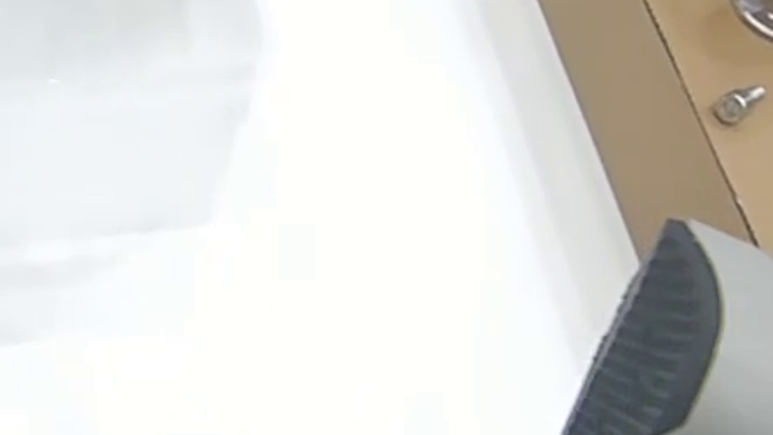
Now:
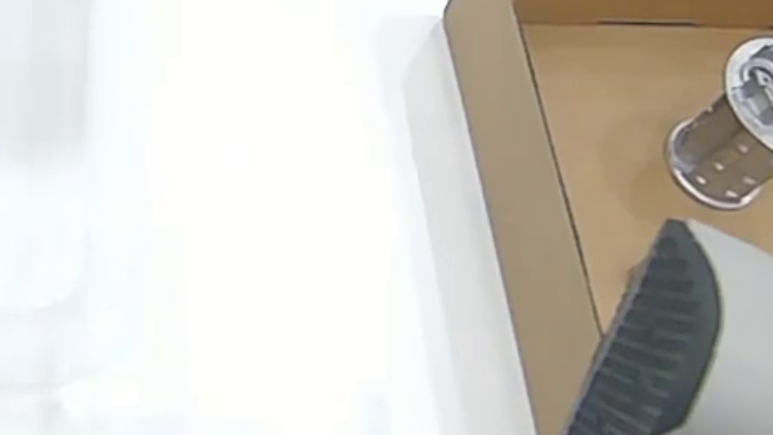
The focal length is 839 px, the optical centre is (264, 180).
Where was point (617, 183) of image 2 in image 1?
[688, 29]
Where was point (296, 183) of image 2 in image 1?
[374, 50]
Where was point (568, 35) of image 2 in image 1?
out of view
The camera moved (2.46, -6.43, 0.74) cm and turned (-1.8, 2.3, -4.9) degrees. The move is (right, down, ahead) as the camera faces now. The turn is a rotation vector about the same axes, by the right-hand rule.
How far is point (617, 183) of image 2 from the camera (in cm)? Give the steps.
In image 1: (688, 29)
Lens distortion: too large to triangulate
Depth ≈ 36.1 cm
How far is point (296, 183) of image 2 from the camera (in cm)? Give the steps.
In image 1: (374, 50)
Lens distortion: small
Corrected for the turn = (374, 50) rotated by (1.8, -2.3, 4.9) degrees = (352, 32)
Parallax in y = 32 − 183 = -151 px
Pixels from centre = 32 − 180 = -148 px
Depth = (focal length × move down − pixels from centre × move ahead) ÷ parallax = (839 × (-6.43) − (-148) × 0.74) ÷ (-151) = (-5394.77 − (-109.52)) ÷ (-151) = -5285.25 ÷ (-151) = 35.0 cm
